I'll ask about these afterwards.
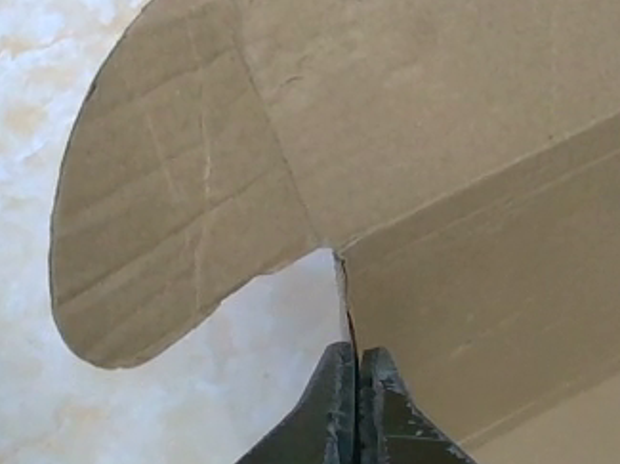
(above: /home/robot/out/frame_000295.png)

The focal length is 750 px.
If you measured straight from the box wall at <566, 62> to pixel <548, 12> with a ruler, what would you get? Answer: About 0.011 m.
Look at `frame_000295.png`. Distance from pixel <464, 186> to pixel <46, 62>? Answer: About 0.408 m.
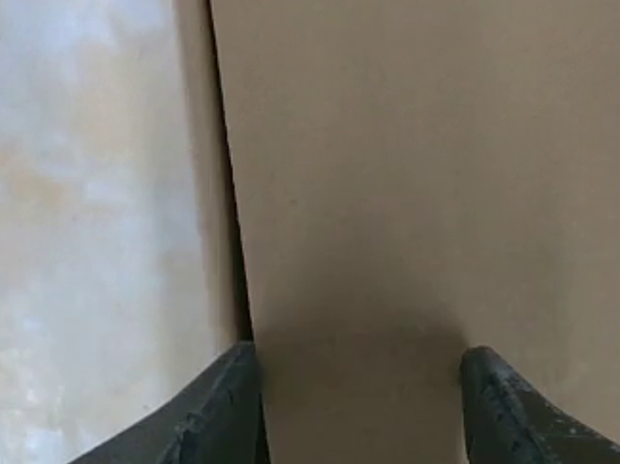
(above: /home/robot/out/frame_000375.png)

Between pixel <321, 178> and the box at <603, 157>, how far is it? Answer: About 0.066 m.
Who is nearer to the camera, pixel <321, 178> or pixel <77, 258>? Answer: Pixel <321, 178>.
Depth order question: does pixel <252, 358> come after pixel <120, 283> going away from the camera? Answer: Nope.
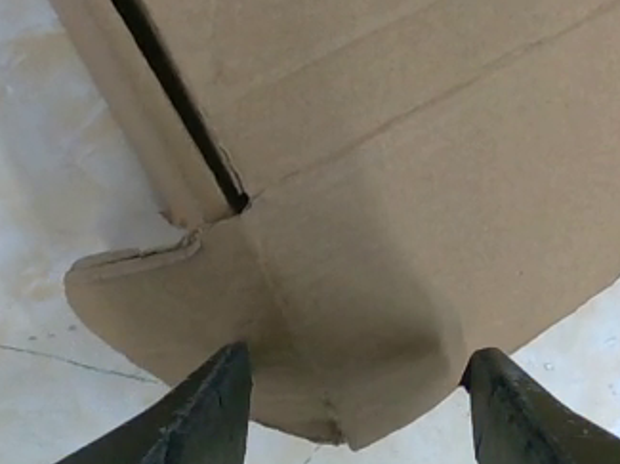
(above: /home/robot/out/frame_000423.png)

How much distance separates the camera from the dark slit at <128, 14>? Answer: About 0.129 m.
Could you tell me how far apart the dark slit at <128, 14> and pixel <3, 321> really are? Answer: About 0.090 m.
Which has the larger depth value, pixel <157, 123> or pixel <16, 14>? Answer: Pixel <16, 14>.
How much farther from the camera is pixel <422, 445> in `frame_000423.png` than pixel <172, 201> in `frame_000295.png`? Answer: 0.082 m.
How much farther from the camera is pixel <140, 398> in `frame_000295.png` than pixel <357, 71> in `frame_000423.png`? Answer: 0.273 m.
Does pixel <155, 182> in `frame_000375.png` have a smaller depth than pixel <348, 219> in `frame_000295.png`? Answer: Nope.
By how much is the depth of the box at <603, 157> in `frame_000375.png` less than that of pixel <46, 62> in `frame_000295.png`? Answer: 0.325 m.
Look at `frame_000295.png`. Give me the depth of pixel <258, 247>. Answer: About 0.147 m.
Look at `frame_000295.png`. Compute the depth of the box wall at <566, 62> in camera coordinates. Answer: About 0.152 m.
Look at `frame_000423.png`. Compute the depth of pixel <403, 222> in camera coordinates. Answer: About 0.143 m.
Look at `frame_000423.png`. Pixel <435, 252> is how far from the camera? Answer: About 0.145 m.
